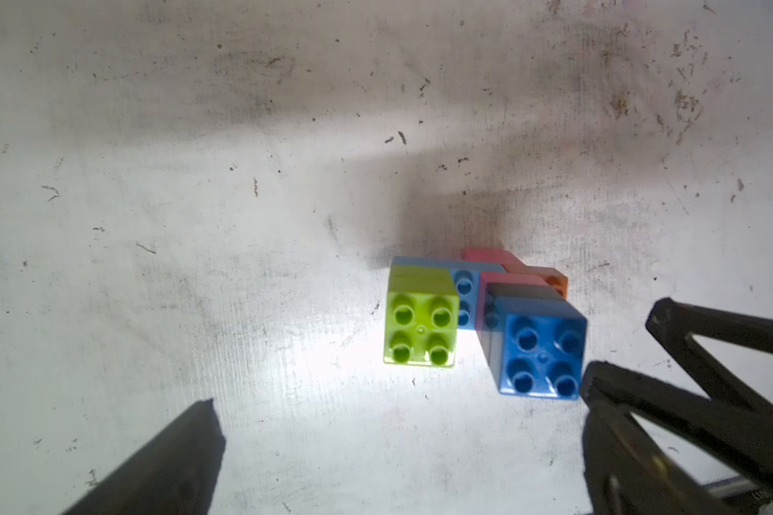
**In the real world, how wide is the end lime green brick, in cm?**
3.4 centimetres

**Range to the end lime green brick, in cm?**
17.7 centimetres

